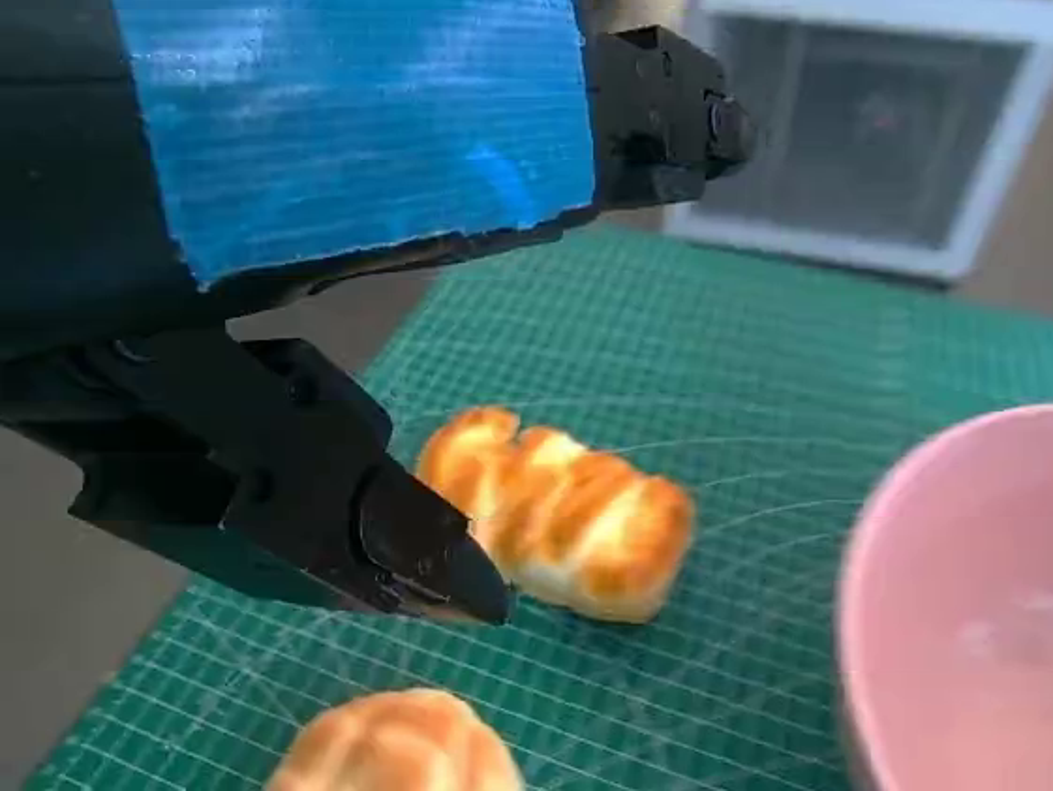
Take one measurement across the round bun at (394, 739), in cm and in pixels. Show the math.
Real size ≈ 6.2 cm
Opposite edges: (293, 739), (502, 739)
Apparent size = 502 − 293 = 209 px
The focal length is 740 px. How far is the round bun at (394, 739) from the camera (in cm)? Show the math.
Distance = focal length × real size / apparent size = 740 × 6.2 / 209 = 22.0 cm
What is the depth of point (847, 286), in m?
0.443
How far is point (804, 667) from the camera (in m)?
0.275
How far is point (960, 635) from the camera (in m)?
0.264
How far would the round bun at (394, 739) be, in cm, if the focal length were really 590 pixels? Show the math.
Distance = focal length × real size / apparent size = 590 × 6.2 / 209 = 17.5 cm
